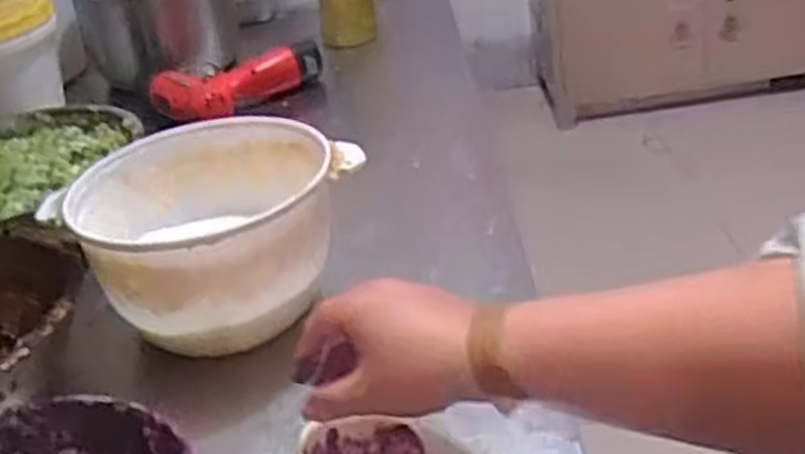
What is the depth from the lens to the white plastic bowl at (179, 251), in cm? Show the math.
Opposite edges: (35, 218), (332, 218)
Real size parallel to the image plane: about 21.4 cm
Size in the image = 332 - 35 = 297 px
Focal length: about 920 px
Depth = focal length * real size / size in the image = 920 * 21.4 / 297 = 66.3 cm
